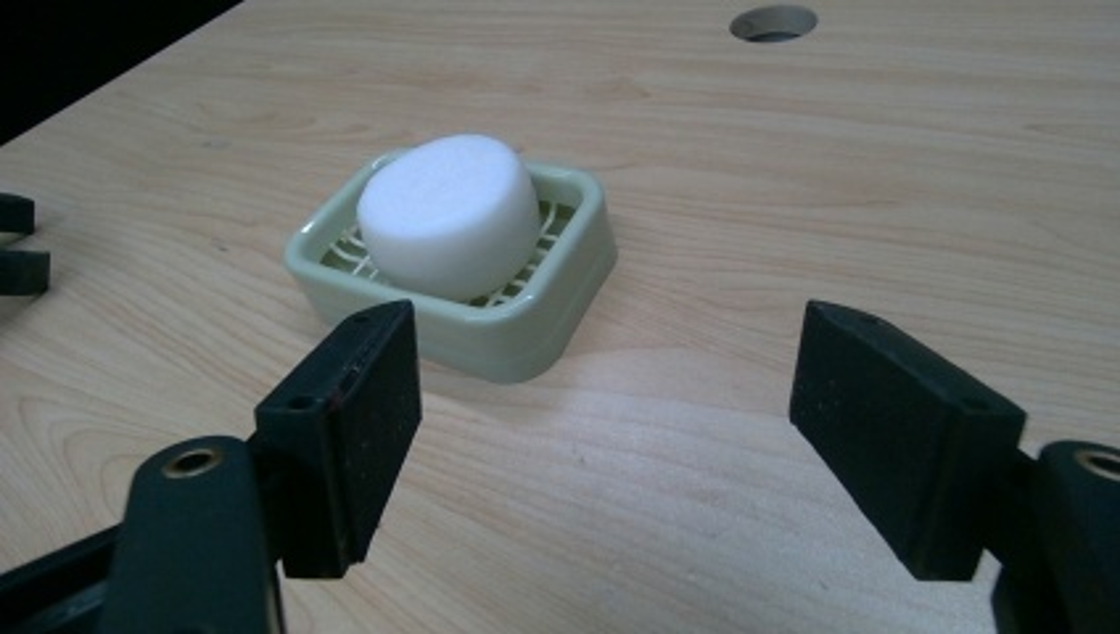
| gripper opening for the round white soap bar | 62 mm |
